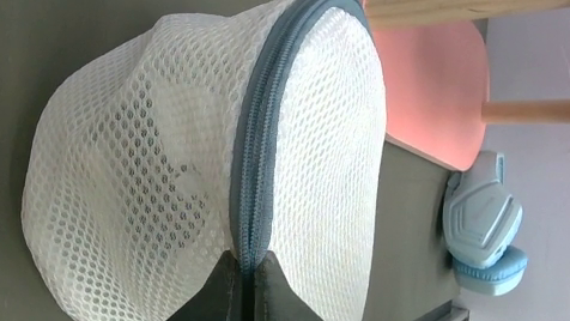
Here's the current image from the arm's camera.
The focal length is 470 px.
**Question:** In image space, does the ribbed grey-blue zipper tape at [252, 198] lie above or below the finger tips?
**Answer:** above

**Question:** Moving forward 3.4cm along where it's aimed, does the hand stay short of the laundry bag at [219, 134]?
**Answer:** no

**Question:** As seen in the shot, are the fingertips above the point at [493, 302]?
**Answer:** yes

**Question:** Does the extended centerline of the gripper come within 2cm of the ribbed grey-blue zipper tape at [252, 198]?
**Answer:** no

